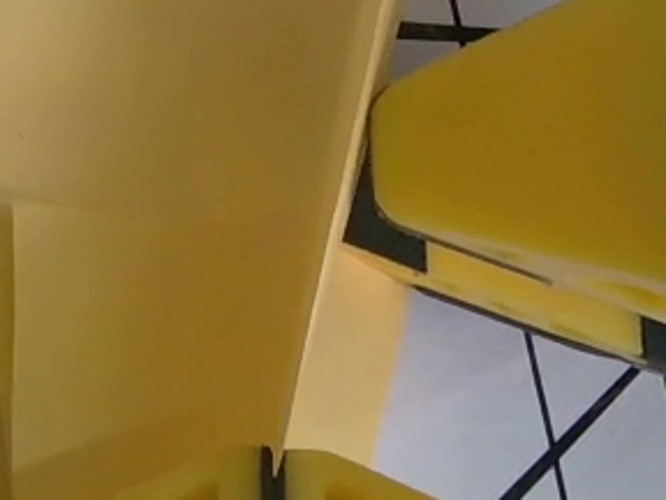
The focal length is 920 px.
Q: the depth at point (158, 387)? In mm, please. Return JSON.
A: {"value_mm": 118}
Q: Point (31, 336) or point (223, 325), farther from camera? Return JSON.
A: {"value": "point (223, 325)"}
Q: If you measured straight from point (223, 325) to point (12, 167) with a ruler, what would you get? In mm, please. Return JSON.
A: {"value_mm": 39}
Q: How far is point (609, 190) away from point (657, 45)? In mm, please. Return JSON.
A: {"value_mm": 14}
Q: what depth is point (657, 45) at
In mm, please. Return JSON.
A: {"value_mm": 85}
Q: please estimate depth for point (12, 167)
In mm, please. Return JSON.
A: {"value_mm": 104}
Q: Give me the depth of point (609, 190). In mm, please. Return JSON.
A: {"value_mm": 88}
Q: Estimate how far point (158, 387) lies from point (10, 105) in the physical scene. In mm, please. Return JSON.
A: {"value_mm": 40}
